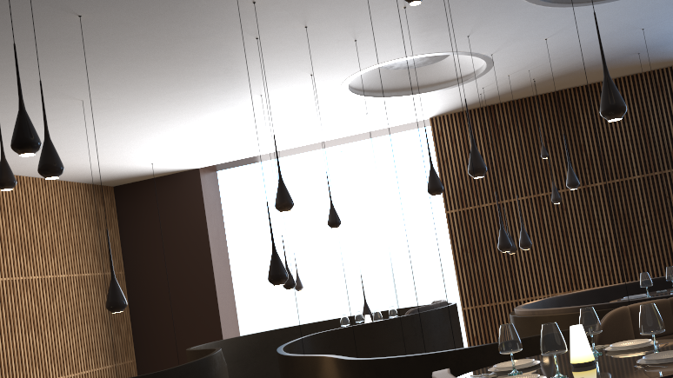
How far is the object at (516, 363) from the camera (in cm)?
483.2
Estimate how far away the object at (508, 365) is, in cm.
483.1
